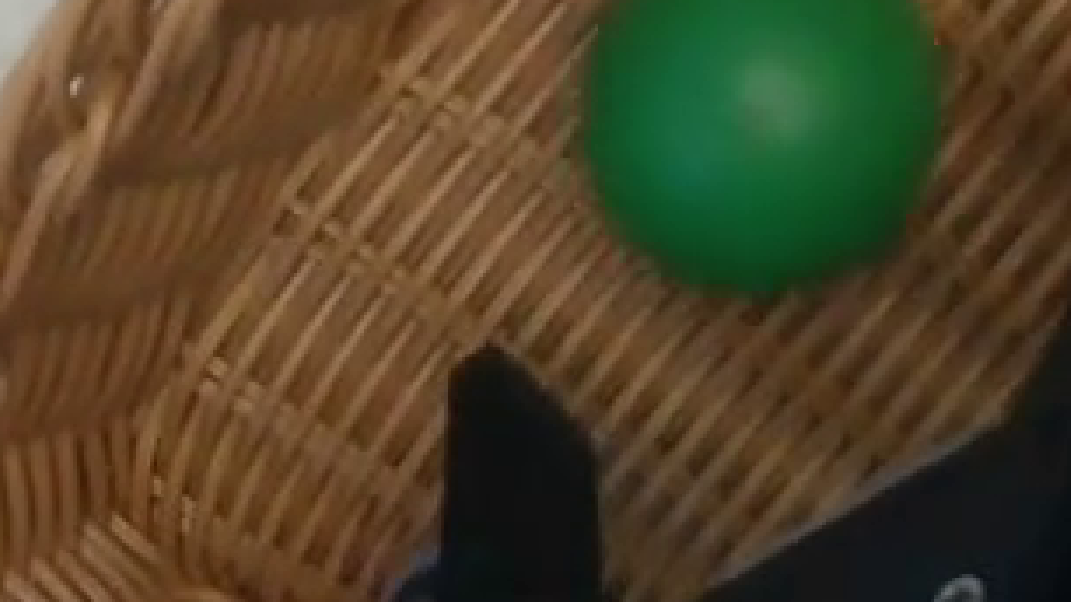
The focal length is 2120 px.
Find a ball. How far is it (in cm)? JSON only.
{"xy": [761, 96], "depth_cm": 25.1}
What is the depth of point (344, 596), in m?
0.319
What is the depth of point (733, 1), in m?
0.252
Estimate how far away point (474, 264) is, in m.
0.298
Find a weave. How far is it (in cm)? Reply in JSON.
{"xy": [117, 260], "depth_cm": 27.2}
